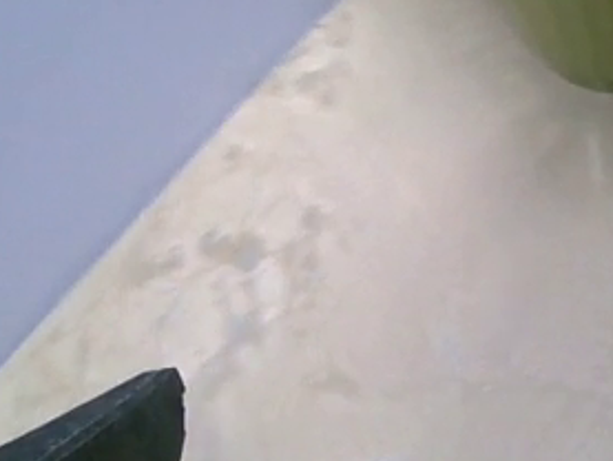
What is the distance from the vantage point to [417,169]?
53.1 centimetres

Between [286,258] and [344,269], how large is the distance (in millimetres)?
40

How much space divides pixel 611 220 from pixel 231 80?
270mm

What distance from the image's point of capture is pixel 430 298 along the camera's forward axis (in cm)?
49.4

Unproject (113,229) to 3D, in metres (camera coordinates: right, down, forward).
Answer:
(-0.123, 0.000, 0.601)

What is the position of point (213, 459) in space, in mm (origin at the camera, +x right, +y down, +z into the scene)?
(-51, 131, 509)

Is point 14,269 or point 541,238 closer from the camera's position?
point 541,238

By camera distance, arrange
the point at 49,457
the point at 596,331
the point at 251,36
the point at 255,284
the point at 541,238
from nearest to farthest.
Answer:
1. the point at 49,457
2. the point at 596,331
3. the point at 541,238
4. the point at 255,284
5. the point at 251,36

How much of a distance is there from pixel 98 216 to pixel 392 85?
20.7 centimetres

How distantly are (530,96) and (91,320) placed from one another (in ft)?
1.022

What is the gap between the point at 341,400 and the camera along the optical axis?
49.1 centimetres

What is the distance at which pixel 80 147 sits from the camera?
21.83 inches

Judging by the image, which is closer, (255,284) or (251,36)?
(255,284)

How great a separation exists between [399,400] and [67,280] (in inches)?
9.70

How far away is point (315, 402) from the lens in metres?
0.498

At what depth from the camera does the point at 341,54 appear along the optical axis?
1.933 ft

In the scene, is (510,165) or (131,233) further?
(131,233)

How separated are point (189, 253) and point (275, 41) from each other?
0.505 feet

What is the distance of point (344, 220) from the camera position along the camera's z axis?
0.537 m

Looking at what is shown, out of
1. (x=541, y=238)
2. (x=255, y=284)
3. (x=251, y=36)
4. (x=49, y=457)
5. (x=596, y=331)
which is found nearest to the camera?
(x=49, y=457)

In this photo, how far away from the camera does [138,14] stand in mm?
529

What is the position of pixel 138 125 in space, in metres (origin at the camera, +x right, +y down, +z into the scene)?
(-0.102, -0.065, 0.570)

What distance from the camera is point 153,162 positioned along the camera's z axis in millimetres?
592
